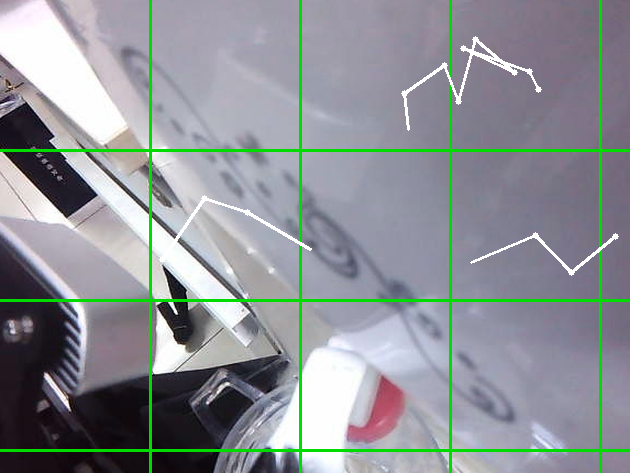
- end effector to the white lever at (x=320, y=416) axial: 0.8 centimeters
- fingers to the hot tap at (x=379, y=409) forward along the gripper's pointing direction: 2.7 centimeters
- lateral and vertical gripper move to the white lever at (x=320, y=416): 0.9 centimeters to the right, then 0.1 centimeters up
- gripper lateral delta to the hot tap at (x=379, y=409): 2.4 centimeters to the right
